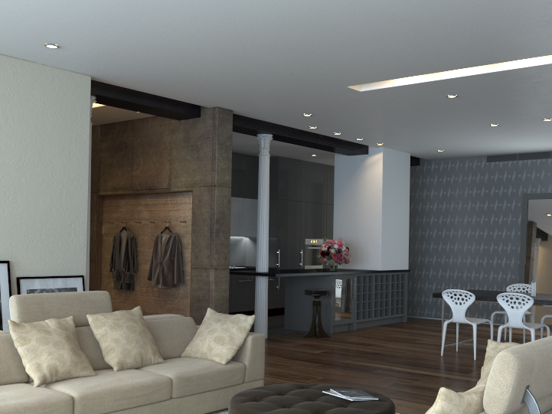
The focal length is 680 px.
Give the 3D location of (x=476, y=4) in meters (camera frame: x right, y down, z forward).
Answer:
(1.37, -1.38, 4.65)

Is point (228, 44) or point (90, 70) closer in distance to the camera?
point (228, 44)

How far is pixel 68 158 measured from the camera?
678cm

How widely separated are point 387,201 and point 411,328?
2152 mm

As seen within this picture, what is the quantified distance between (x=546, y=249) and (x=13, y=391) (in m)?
9.24

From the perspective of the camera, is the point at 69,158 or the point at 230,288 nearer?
the point at 69,158

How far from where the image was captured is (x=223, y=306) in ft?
27.4

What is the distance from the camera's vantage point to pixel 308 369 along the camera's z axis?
23.5ft

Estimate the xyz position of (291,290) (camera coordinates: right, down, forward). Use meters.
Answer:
(0.24, 1.32, 10.67)

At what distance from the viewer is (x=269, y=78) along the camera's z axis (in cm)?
688

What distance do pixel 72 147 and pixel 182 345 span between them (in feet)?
8.00

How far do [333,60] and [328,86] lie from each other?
993 mm

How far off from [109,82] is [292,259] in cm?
652

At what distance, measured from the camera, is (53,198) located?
21.8 feet

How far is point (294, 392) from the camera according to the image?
14.5ft

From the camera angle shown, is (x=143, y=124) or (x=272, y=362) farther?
(x=143, y=124)

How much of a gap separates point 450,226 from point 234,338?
7.82 m

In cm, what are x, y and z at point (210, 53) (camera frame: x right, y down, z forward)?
(-57, -135, 604)

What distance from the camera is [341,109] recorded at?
828cm

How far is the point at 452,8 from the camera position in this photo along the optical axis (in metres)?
4.73

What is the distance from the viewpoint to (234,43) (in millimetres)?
5722

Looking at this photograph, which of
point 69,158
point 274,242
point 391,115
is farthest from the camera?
point 274,242

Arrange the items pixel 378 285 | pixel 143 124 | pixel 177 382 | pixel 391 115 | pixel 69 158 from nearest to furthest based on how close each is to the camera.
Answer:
pixel 177 382 → pixel 69 158 → pixel 391 115 → pixel 143 124 → pixel 378 285
